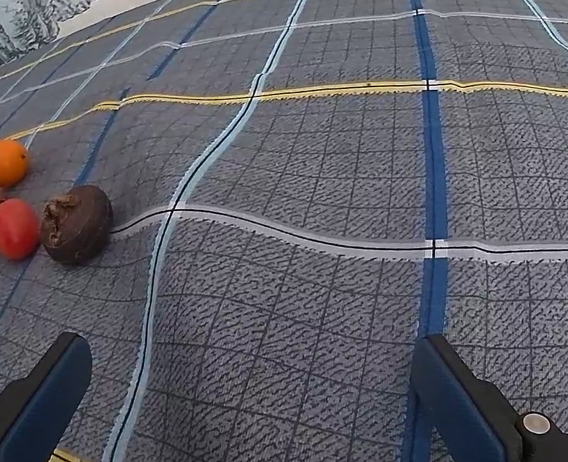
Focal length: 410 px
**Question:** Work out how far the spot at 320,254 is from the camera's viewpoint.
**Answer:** Approximately 15.5 centimeters.

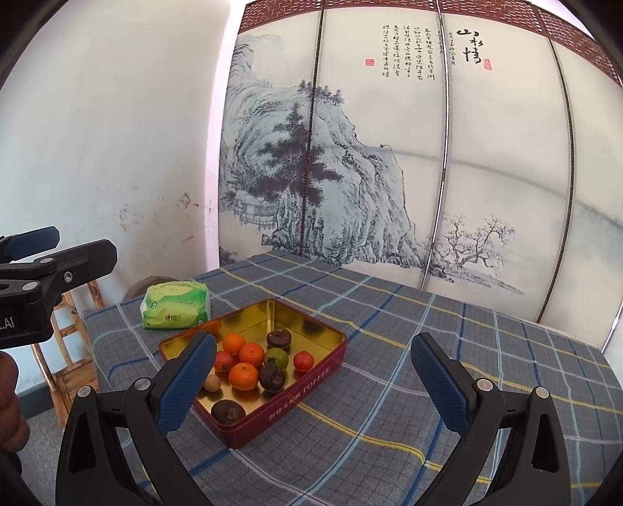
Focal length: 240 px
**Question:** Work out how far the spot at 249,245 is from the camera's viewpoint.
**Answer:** Approximately 109.9 centimeters.

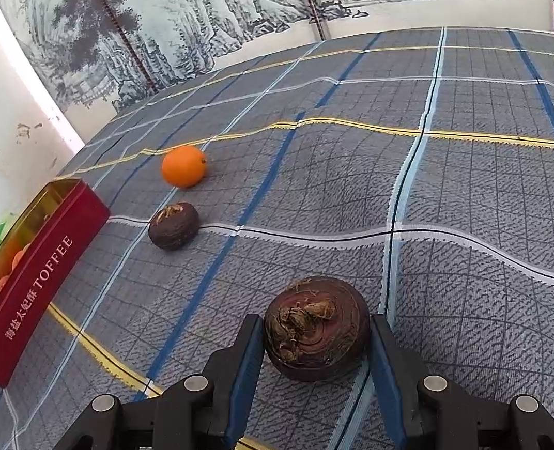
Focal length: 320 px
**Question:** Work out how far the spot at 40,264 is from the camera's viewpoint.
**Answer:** Approximately 24.3 centimeters.

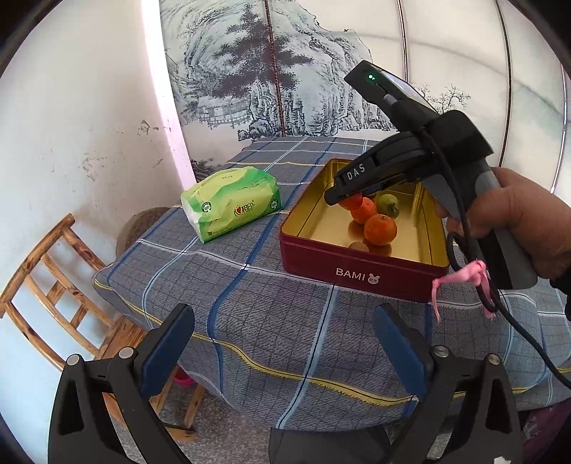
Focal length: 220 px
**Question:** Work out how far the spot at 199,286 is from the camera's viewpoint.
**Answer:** Approximately 23.3 centimeters.

